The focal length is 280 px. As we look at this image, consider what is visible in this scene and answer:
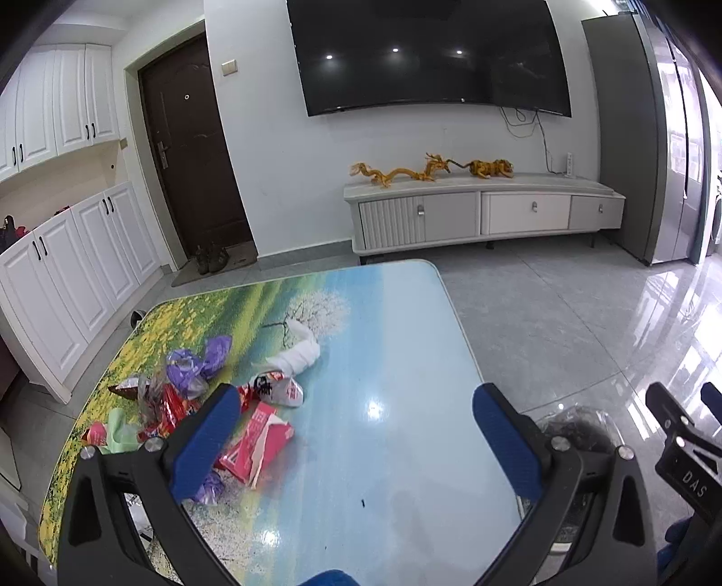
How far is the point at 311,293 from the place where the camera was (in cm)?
42.2

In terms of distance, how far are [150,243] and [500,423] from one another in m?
2.633

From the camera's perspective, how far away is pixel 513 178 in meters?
1.207

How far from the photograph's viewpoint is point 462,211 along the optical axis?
119.5 centimetres

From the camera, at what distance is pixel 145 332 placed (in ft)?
1.379

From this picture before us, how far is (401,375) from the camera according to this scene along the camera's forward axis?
0.267 m

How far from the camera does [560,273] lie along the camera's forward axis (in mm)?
1136

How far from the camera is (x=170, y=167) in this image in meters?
1.761

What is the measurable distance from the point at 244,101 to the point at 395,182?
937 mm

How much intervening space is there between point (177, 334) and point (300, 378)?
268mm

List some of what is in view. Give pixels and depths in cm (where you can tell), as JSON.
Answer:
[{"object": "pale green scrap", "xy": [119, 432]}, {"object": "table", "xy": [406, 360], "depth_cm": 28.1}]

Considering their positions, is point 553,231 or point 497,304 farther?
point 553,231

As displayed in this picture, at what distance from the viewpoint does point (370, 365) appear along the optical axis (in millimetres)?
284

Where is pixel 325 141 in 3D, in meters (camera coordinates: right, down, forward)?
(-0.166, -0.840, 1.252)

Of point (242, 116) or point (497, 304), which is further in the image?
point (242, 116)

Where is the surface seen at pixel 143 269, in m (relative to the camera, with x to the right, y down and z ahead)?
(-1.771, -0.284, 1.780)

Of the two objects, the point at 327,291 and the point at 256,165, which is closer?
the point at 327,291

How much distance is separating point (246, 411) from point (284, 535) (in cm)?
13.2
